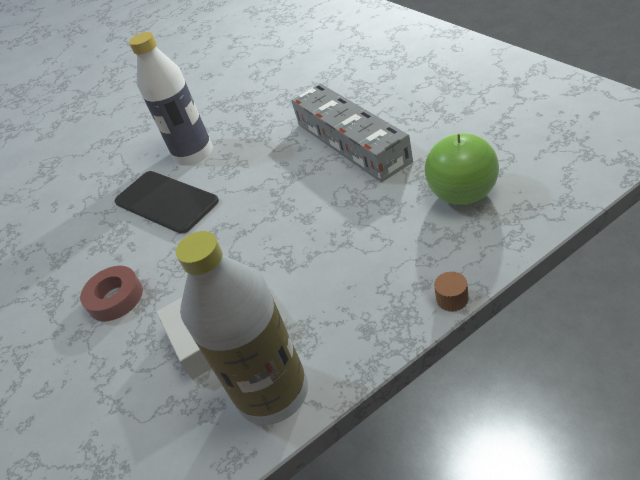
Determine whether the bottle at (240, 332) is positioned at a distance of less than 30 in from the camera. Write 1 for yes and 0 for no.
1
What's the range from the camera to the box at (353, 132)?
29.0 in.
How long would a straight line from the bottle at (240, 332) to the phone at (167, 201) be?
14.9 in.
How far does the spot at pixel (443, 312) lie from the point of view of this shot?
22.7 in.
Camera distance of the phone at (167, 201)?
30.7 in.
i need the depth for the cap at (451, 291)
22.1 in.
